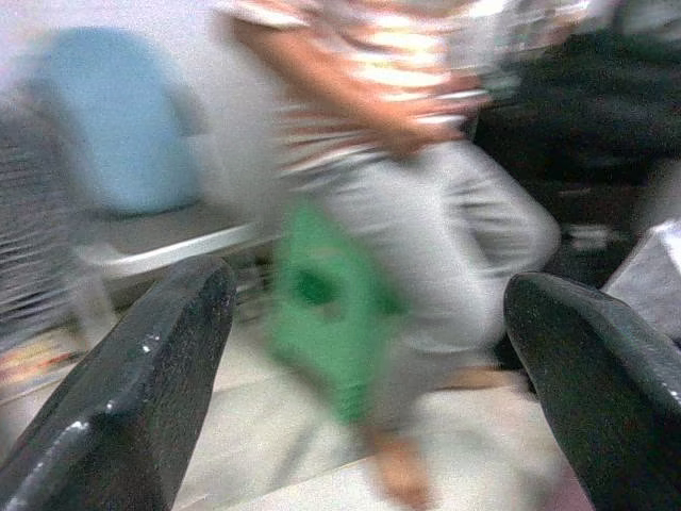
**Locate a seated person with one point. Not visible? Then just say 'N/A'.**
<427, 213>

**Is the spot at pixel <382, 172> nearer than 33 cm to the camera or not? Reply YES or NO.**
NO

